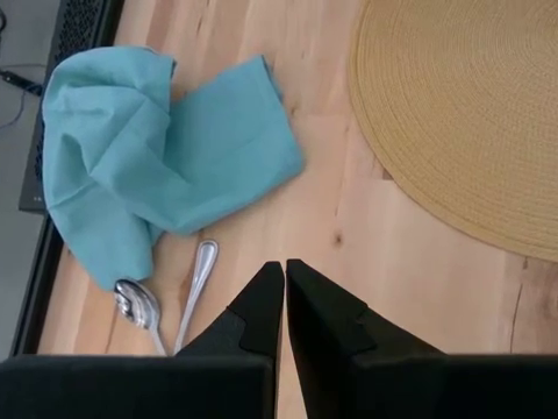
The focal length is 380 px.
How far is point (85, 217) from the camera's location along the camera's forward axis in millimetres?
384

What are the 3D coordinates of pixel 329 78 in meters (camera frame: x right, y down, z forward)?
(0.049, -0.129, 0.377)

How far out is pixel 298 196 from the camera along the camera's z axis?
36.3 centimetres

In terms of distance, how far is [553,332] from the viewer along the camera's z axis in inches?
11.29

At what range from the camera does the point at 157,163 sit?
36.0cm

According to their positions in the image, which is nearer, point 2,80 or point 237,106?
point 237,106

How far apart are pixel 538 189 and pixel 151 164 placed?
12.91 inches

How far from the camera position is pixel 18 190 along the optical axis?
1.574 meters

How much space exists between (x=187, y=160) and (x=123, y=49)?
0.419 ft

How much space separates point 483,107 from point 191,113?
27.3 centimetres

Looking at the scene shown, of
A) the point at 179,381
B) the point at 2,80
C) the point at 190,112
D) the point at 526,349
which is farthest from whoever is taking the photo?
the point at 2,80

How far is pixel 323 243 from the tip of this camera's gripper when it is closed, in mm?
240

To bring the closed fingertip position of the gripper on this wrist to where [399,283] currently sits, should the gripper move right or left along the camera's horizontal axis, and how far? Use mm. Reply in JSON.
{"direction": "right", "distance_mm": 99}

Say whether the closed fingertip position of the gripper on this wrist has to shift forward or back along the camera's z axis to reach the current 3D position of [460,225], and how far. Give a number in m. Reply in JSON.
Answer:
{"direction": "forward", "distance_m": 0.206}

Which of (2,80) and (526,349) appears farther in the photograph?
(2,80)

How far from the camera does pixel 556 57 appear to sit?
0.315m

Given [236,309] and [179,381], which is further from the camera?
[236,309]

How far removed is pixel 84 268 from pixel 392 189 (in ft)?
1.072

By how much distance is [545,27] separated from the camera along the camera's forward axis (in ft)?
1.052

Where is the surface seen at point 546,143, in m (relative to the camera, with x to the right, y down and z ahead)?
(0.208, -0.051, 0.310)

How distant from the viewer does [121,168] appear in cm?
33.6

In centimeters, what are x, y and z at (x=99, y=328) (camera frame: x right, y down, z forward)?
(-19.8, 13.1, 39.6)

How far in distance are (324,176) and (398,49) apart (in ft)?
0.449

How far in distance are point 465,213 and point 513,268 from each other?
0.053m

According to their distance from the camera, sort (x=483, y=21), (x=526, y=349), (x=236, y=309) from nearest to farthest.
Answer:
1. (x=236, y=309)
2. (x=526, y=349)
3. (x=483, y=21)

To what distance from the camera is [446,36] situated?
0.351 metres

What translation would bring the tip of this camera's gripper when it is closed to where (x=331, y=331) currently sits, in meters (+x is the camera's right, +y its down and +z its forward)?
(0.008, 0.001, -0.044)
